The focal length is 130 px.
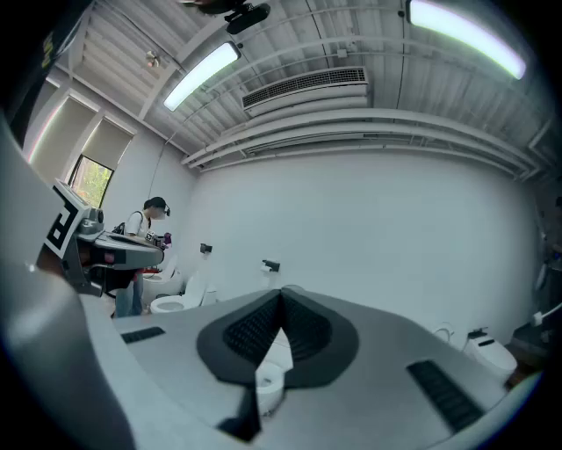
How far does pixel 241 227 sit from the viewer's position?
1730mm

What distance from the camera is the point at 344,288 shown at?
1050mm

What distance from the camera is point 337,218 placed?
125.0cm

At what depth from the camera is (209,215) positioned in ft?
6.94

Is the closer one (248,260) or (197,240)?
(248,260)

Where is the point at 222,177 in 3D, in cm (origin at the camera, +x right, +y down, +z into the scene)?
(-108.8, -83.1, 226.7)

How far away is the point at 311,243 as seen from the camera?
1295mm

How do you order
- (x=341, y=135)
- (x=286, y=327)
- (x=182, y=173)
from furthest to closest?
1. (x=182, y=173)
2. (x=341, y=135)
3. (x=286, y=327)

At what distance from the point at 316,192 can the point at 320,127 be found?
2.335ft

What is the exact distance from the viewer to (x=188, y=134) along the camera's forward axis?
189.7 cm

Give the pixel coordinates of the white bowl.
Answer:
[268, 377]

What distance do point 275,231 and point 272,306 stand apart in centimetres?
140.9

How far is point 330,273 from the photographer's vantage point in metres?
1.14

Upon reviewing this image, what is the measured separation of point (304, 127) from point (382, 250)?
1478mm

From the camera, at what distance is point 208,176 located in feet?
8.33

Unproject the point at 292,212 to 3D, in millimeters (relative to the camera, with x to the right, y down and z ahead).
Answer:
(127, -119, 1471)

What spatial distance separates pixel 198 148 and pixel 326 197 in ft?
9.22

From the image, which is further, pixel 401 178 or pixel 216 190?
pixel 216 190
